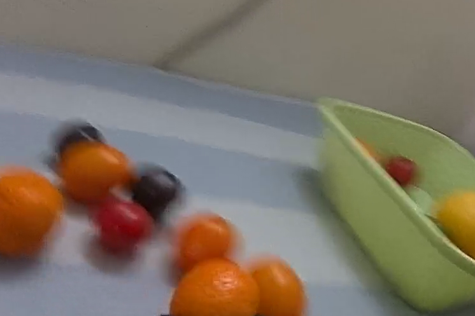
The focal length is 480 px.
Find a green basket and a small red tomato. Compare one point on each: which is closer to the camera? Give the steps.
Green basket: pixel (430, 271), depth ≈ 23.5 cm
Small red tomato: pixel (121, 222), depth ≈ 19.4 cm
Compare the depths: 19.4 < 23.5
Closer: small red tomato
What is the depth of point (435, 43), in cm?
48.1
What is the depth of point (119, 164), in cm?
21.5
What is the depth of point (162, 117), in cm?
32.9
